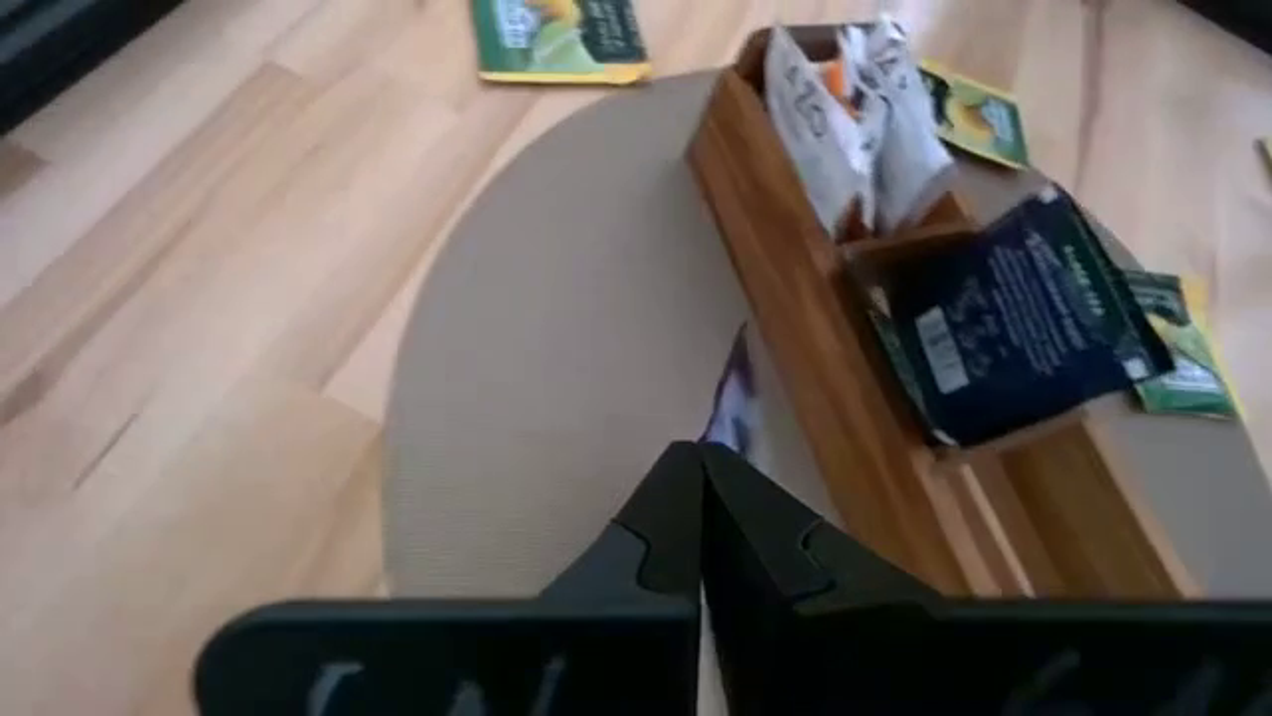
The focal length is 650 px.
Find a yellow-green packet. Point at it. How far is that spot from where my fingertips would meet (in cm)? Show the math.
Where the fingertips would meet: at (701, 476), depth ≈ 11.0 cm
Yellow-green packet: at (549, 40), depth ≈ 27.8 cm
Forward = object depth − fingertip depth = 27.8 − 11.0 = 16.8 cm
Right of the fingertips ≈ -5.0 cm
Down from the fingertips ≈ -15.9 cm
Straight-line distance = √(forward² + right² + down²) = √(16.8² + (-5.0)² + (-15.9)²) = 23.7 cm
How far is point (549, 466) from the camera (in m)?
0.210
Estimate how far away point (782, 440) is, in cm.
23.7
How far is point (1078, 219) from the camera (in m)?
0.194
